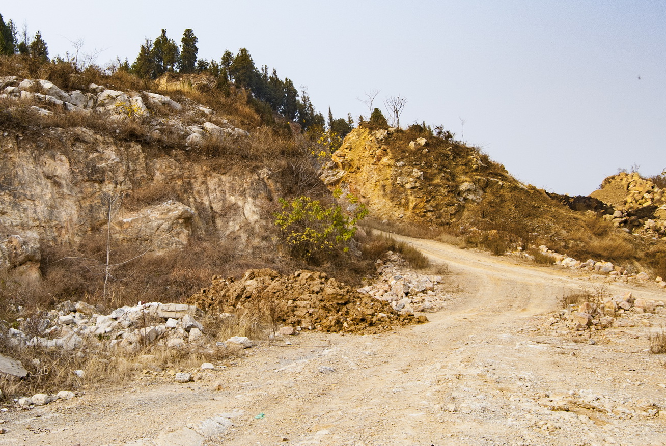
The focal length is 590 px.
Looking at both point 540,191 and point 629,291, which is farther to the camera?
point 540,191

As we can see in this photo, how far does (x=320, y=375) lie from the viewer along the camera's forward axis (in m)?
8.47

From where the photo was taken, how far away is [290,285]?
14.3 meters

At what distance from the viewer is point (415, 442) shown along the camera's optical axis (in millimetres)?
5525

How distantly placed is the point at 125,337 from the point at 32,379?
2269 millimetres

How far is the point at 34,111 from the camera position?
63.0 feet

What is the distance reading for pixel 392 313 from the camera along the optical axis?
45.9 ft

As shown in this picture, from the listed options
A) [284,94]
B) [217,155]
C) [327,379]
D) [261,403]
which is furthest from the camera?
[284,94]

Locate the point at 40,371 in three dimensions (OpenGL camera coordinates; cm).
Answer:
(-380, -192, -748)

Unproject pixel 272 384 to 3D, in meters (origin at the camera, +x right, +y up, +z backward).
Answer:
(-0.82, -2.09, -7.95)

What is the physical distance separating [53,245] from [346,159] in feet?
94.6

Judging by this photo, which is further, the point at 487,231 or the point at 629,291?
the point at 487,231

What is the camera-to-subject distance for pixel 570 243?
3065 centimetres

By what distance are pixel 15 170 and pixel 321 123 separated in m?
57.9

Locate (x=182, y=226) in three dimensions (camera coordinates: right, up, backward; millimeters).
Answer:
(-5038, -109, -19169)

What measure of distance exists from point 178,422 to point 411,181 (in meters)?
32.8

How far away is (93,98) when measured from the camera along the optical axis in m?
23.4

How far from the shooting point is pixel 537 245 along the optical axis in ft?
98.5

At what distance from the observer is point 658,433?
235 inches

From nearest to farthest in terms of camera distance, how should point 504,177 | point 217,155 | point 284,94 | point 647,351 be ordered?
1. point 647,351
2. point 217,155
3. point 504,177
4. point 284,94

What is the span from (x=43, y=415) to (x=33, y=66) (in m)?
21.8

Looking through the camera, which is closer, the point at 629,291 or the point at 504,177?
the point at 629,291

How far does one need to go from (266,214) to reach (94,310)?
32.0 feet
